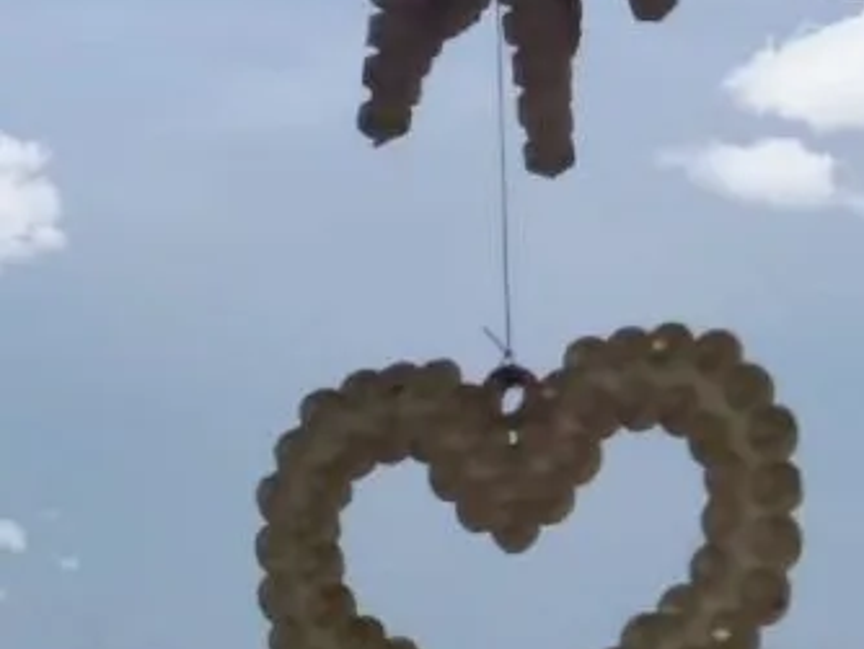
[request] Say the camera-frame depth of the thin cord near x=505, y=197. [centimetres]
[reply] 63.4
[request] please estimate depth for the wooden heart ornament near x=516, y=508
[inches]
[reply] 22.7
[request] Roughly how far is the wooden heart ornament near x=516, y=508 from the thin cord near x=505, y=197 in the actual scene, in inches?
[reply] 2.7
